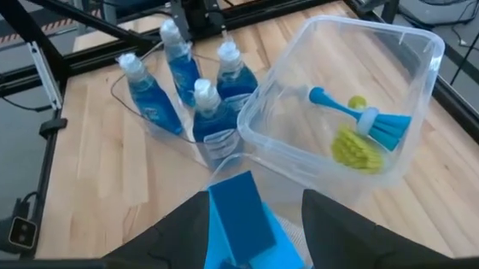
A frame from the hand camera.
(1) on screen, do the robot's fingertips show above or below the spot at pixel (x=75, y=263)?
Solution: above
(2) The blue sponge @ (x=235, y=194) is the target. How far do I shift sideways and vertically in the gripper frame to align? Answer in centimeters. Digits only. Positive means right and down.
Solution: [-0.6, +11.5]
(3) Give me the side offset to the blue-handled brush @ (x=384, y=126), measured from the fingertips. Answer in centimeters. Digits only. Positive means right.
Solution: +14.4
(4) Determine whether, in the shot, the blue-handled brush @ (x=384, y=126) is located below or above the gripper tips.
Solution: above
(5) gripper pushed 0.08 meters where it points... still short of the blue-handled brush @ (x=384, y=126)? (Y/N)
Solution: Y
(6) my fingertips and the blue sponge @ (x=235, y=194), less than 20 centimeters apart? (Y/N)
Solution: N
